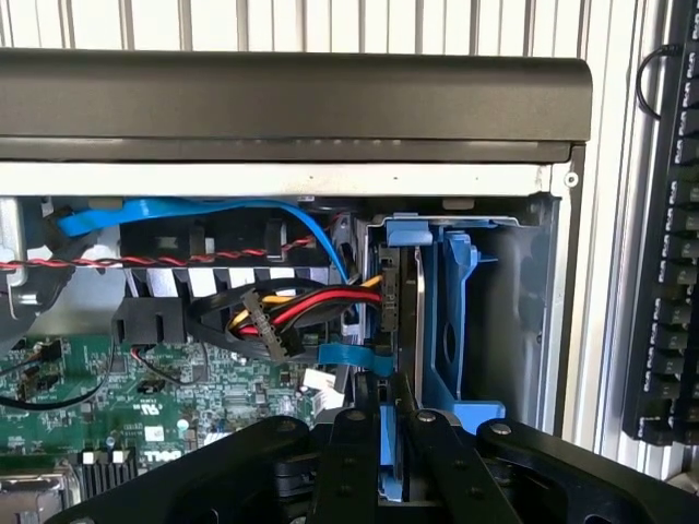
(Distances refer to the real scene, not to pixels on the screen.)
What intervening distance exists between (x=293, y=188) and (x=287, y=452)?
0.085 m

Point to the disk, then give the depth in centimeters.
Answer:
(406,317), 17.4 centimeters

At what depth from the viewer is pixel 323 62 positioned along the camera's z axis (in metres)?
0.143

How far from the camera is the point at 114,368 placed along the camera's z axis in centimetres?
30.9

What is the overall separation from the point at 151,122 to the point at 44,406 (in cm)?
25.7

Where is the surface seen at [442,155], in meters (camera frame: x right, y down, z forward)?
(0.032, -0.038, 0.147)

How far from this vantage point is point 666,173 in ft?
1.009

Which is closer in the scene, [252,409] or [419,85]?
[419,85]

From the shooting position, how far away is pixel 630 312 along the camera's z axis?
34.3 cm

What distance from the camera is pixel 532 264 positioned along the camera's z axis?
18.5 cm

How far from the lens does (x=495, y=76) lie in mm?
145

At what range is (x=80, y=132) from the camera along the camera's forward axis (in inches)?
5.47

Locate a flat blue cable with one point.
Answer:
[197,206]

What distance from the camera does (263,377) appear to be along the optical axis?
0.315 m

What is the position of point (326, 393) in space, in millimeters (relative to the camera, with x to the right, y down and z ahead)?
(-14, 76, 255)

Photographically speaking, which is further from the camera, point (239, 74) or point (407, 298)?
point (407, 298)

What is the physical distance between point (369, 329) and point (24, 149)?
0.146 metres

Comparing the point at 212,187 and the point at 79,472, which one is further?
the point at 79,472
